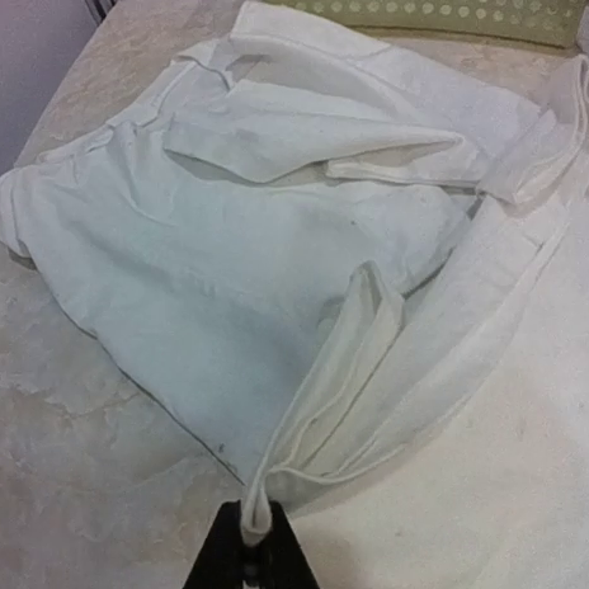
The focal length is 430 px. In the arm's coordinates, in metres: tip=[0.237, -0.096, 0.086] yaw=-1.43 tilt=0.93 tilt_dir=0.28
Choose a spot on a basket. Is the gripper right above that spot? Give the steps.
Basket: at (541, 22)
Spot straight below the gripper: (284, 515)
Gap right in the picture: about 0.227 m
Gap up in the picture: about 0.313 m
Picture right, in the arm's axes = (cos(yaw), sin(yaw)) = (cos(-1.43), sin(-1.43)) = (0.140, -0.990)
Picture up, in the arm's axes = (-sin(yaw), cos(yaw)) = (0.990, 0.140)
Move = gap right * picture right + gap up * picture up = 0.227 * (0.140, -0.990) + 0.313 * (0.990, 0.140) = (0.342, -0.181) m
New position = tip + move = (0.237, -0.096) + (0.342, -0.181) = (0.579, -0.277) m
Length of the move = sqrt(0.342^2 + (-0.181)^2) = 0.387 m
Lined up (within 0.02 m)? 0.387 >= 0.02, so no
